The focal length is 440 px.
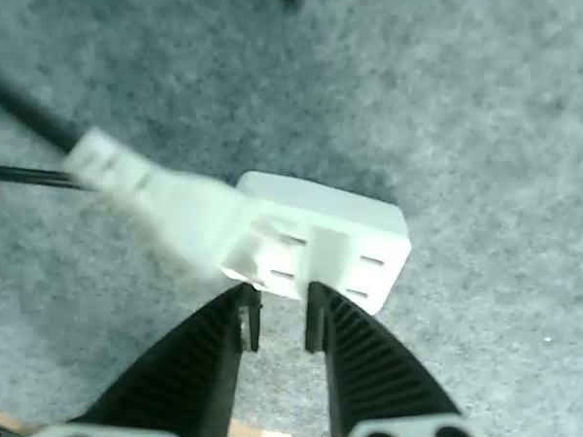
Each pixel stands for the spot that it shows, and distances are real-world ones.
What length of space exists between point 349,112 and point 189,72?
38 mm

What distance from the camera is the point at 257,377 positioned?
15.6cm

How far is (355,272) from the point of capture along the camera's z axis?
0.382 ft

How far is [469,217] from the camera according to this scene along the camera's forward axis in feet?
0.376

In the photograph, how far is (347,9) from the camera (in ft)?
0.296

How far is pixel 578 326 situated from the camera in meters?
0.132

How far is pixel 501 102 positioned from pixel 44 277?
0.138 metres

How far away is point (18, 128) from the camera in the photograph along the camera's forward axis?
0.111 m

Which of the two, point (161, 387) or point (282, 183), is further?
point (282, 183)

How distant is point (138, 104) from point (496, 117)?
0.084m

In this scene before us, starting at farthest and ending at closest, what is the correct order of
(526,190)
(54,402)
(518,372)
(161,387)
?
(54,402) → (518,372) → (526,190) → (161,387)

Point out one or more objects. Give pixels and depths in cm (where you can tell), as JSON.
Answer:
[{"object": "white socket block", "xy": [353, 236], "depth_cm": 11.0}, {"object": "white plug", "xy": [168, 211]}]

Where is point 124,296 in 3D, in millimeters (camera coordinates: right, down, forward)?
(-53, 25, 140)

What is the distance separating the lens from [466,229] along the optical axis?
0.117 m

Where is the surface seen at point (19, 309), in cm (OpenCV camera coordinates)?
(-8.9, 3.0, 14.7)

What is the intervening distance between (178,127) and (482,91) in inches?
2.80

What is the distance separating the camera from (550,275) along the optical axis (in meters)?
0.123

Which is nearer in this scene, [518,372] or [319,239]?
[319,239]
